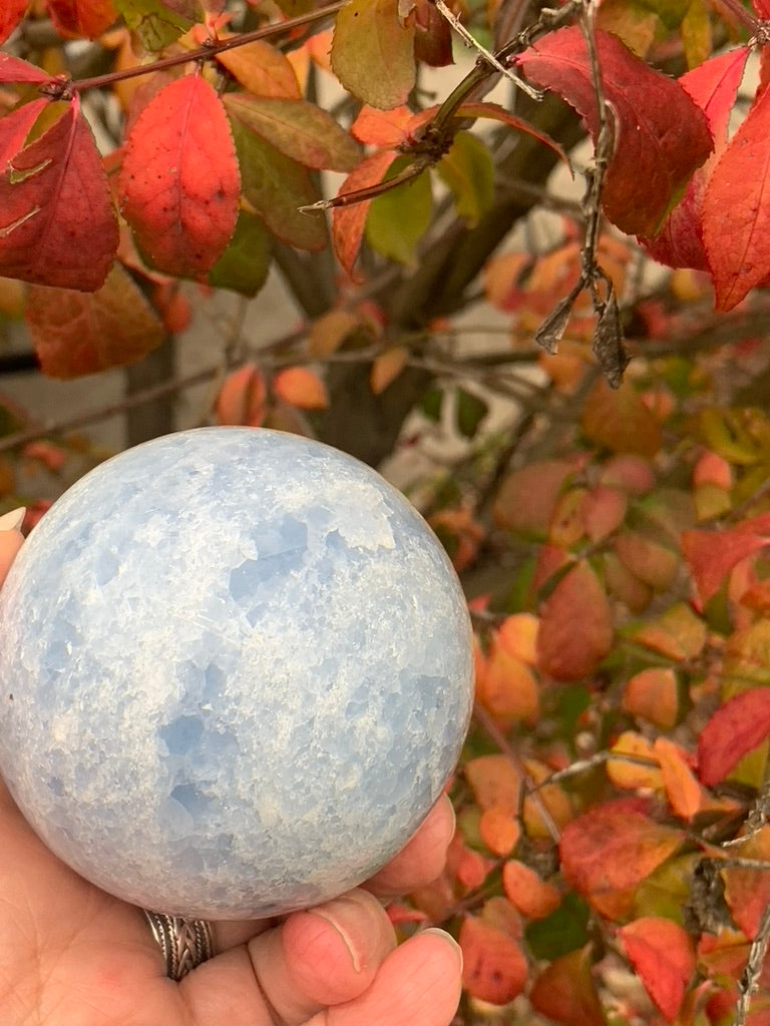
* **shallower of the spot at pixel (x=395, y=220) and the green leaf at (x=297, y=130):** The green leaf at (x=297, y=130)
* **range the spot at pixel (x=215, y=119) to the green leaf at (x=297, y=130):** 2 cm
* **measured depth of the orange leaf at (x=180, y=179):** 26 cm
* **the spot at pixel (x=215, y=119) distance to camera:** 26 cm
* **depth at the spot at pixel (x=643, y=144):** 23 cm
